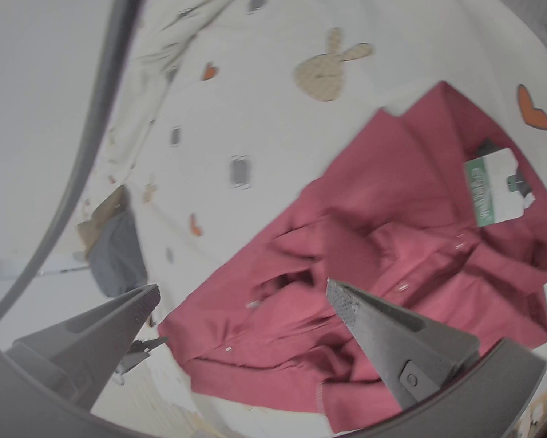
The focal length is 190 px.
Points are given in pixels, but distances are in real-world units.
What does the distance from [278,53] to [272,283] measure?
0.267 meters

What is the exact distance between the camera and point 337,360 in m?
0.167

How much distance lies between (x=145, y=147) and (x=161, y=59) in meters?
0.241

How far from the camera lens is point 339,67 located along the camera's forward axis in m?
0.148

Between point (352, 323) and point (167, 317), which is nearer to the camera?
point (352, 323)

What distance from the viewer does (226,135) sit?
0.242m

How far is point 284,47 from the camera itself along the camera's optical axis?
0.560ft

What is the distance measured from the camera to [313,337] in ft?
0.657

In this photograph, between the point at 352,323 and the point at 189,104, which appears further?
the point at 189,104

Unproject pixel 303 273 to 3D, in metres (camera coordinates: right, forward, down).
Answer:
(0.029, 0.182, 0.052)

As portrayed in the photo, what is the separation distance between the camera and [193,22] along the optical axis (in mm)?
210

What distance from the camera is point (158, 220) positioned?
1.302 ft

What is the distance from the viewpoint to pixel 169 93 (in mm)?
321

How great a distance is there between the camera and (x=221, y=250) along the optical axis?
27.8 cm

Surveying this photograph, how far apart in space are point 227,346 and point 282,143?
329 mm

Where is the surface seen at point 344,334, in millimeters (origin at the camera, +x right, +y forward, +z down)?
(76, 181, 120)

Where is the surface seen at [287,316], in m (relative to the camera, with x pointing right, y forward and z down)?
(0.015, 0.177, 0.095)

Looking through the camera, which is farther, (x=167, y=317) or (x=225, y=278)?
(x=167, y=317)

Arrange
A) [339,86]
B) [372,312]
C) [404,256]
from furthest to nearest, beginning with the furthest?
[339,86] > [404,256] > [372,312]

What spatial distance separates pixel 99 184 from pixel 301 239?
986 millimetres

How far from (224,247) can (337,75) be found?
0.257m

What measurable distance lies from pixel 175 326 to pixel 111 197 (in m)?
0.486

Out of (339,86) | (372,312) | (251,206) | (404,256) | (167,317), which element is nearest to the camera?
(372,312)
